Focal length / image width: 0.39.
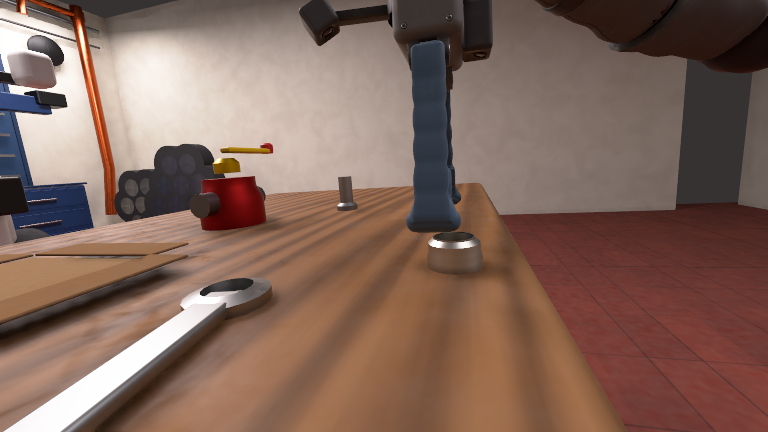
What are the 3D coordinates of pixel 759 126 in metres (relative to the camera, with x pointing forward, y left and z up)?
(4.166, -4.908, 1.170)

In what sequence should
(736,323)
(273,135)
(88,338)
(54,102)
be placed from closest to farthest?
(88,338)
(736,323)
(54,102)
(273,135)

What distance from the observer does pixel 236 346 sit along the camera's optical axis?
17.4 cm

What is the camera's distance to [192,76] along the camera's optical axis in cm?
596.1

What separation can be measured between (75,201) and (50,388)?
20.177ft

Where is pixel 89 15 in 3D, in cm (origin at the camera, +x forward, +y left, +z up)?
(595.8, 550.5, 374.8)

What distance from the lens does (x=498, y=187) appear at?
499.3cm

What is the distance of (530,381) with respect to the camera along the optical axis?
0.430ft

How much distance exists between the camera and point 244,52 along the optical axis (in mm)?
5625

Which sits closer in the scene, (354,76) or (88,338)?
(88,338)

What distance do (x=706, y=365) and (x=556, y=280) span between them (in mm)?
1012

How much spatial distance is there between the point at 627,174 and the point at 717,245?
1950mm

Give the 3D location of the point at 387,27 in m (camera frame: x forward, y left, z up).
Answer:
(4.973, -0.055, 2.941)

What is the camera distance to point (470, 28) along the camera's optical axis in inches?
9.27

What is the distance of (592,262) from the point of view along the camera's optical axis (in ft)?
8.725

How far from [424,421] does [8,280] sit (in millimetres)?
398

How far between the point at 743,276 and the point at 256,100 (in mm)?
6435

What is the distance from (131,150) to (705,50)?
8.490 metres

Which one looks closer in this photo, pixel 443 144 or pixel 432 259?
pixel 443 144

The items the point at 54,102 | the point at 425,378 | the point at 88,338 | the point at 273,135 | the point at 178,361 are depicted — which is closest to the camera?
the point at 425,378

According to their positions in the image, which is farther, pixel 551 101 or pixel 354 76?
pixel 354 76

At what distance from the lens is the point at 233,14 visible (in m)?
5.550

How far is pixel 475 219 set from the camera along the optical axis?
1.558ft
